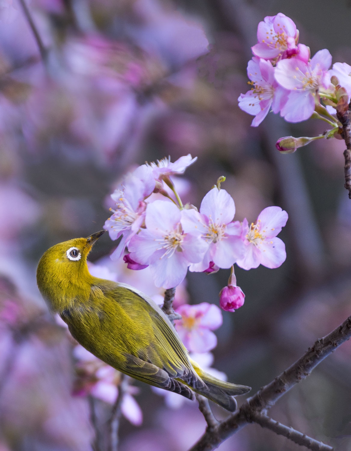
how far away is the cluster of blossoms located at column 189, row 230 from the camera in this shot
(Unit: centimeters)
That's 19.7 cm.

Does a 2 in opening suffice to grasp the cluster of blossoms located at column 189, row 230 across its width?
no

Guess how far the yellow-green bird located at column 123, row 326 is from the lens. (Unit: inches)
About 8.9 in from the camera.

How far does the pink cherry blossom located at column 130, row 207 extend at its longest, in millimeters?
42 mm or so.

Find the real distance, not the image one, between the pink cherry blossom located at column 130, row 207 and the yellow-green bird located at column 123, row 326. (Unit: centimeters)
Just about 5.4 cm.

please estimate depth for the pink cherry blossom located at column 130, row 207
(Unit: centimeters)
Maybe 21.4 cm.

